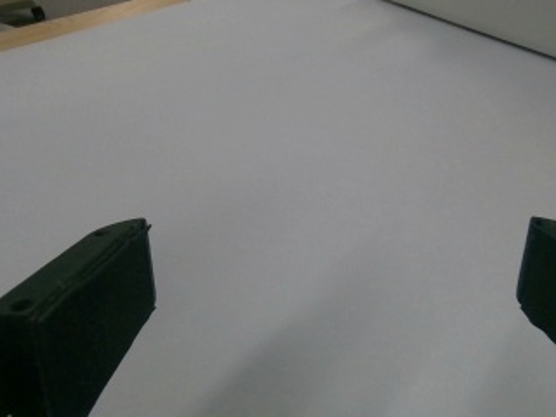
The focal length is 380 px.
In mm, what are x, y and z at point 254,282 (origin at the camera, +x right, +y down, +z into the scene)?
(-10, 32, 165)

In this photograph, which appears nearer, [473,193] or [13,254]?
[13,254]

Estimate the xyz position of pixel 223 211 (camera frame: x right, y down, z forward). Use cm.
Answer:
(-2.8, 0.1, 19.4)

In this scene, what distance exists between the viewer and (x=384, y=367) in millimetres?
140

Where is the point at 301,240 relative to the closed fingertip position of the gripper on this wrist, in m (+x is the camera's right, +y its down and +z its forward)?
(-0.004, 0.009, 0.070)

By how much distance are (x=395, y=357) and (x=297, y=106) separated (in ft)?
0.58

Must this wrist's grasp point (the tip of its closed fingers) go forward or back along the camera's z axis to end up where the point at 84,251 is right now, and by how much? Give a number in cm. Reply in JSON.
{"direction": "back", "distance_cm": 3.7}

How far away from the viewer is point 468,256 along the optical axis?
6.93 inches

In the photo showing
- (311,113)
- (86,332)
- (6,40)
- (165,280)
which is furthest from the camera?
(6,40)

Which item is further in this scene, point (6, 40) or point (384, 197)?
point (6, 40)

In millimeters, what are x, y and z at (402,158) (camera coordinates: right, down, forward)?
(75, -30, 224)

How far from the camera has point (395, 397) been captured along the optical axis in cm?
13.3

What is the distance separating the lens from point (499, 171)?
218 mm

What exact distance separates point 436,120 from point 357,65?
0.09 meters

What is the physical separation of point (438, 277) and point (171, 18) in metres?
0.34

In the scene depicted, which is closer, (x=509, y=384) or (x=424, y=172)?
(x=509, y=384)

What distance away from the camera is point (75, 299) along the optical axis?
6.4 cm

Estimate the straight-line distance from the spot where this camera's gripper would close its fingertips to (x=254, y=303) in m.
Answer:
0.06

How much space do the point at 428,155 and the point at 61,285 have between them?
0.21m

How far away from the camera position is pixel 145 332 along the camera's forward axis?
0.15 metres

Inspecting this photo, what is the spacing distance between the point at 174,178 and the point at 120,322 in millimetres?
141

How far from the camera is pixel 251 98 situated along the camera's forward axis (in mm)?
267

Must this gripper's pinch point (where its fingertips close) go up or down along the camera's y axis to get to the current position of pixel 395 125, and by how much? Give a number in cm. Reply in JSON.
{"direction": "up", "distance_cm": 6.1}

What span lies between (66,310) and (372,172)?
182 mm

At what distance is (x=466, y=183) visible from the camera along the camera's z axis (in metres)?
0.21

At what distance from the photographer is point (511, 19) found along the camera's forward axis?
0.32 metres

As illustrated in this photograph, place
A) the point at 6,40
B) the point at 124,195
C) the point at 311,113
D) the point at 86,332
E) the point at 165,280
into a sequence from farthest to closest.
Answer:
the point at 6,40 > the point at 311,113 > the point at 124,195 > the point at 165,280 > the point at 86,332
